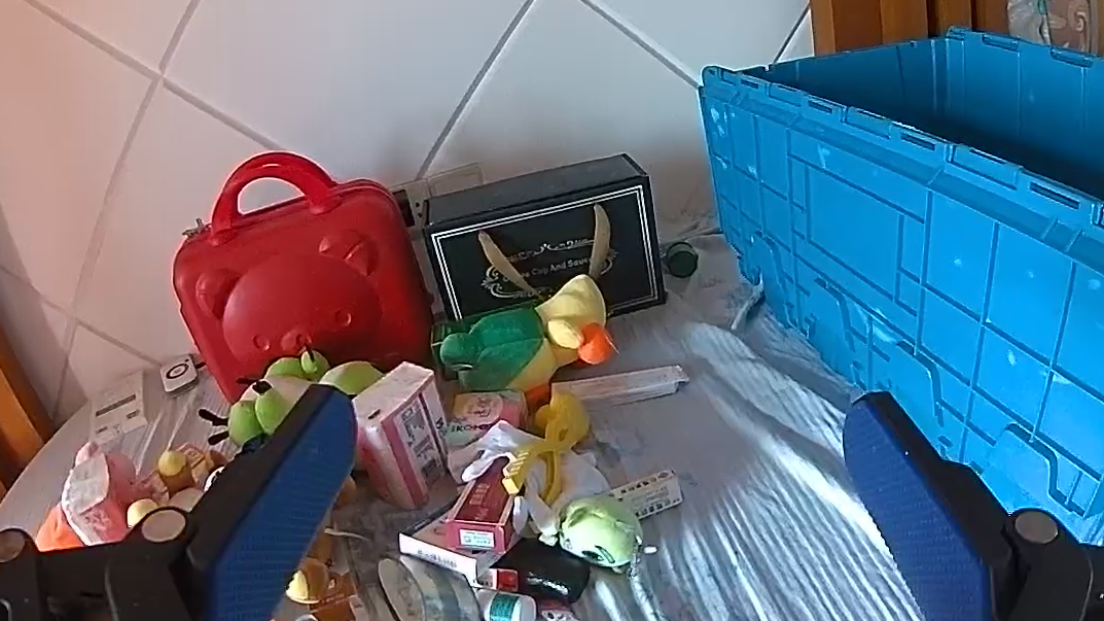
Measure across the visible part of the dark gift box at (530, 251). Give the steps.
Real span ≈ 27.8 cm
Endpoints: (433, 272), (655, 226)
Span in the image = √((655 − 433)² + (272 − 226)²) = 227 px
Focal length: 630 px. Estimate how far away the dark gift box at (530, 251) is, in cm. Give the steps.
Depth = focal length × real span ÷ span in the image = 630 × 27.8 ÷ 227 = 77.2 cm
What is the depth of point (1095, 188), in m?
0.552
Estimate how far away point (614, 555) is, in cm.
42.5
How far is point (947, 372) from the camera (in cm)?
36.8
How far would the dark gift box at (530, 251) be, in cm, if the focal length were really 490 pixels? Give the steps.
Depth = focal length × real span ÷ span in the image = 490 × 27.8 ÷ 227 = 60.0 cm
